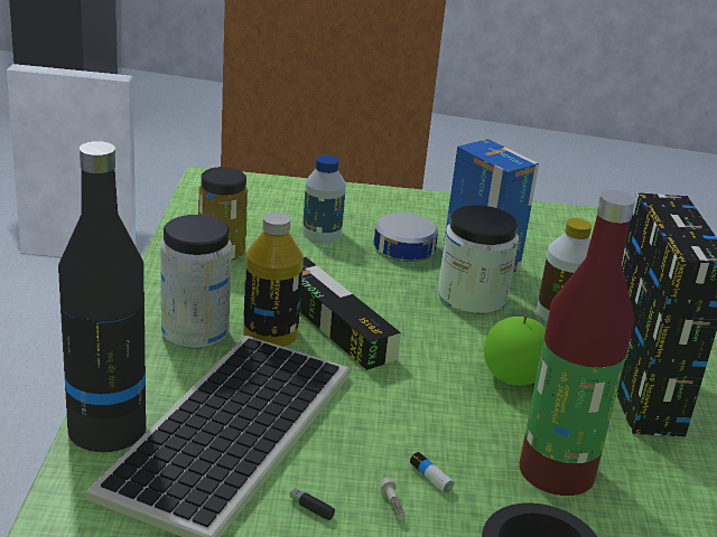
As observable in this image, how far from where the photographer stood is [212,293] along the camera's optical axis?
1.17 meters

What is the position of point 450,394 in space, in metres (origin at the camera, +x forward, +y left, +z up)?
(1.166, -0.101, -0.137)

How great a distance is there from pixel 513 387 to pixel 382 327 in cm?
16.0

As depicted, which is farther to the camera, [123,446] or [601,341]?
[123,446]

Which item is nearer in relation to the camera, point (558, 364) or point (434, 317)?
point (558, 364)

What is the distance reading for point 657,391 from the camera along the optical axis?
3.621 ft

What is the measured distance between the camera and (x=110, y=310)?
958mm

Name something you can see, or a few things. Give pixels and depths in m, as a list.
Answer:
- bolt (389, 490): 1.003 m
- box (668, 312): 1.058 m
- bottle (273, 283): 1.176 m

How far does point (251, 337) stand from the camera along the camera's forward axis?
1.21 m

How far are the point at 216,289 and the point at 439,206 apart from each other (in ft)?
1.68

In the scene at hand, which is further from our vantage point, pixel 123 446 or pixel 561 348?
pixel 123 446

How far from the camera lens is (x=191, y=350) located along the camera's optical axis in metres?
1.20

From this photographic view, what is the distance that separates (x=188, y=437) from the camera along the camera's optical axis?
103.6 cm

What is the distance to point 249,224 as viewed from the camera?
58.32 inches

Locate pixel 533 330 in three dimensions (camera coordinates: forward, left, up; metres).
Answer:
(1.162, -0.190, -0.067)

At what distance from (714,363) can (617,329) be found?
0.38m

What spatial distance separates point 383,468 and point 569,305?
0.25m

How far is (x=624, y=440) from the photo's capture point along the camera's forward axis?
3.676 ft
